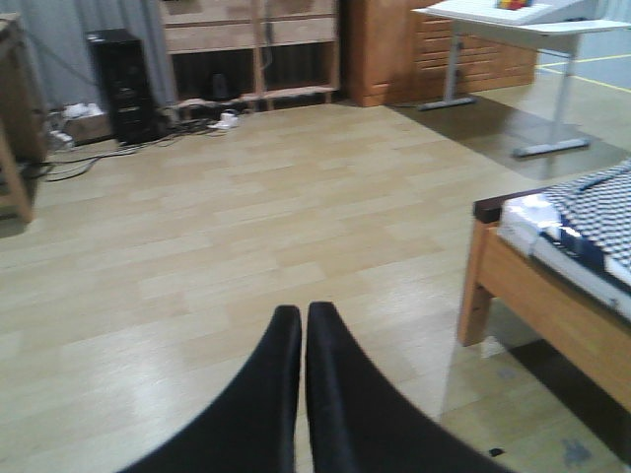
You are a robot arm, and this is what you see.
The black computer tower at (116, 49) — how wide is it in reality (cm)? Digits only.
26.2
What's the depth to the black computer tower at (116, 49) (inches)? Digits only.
99.5
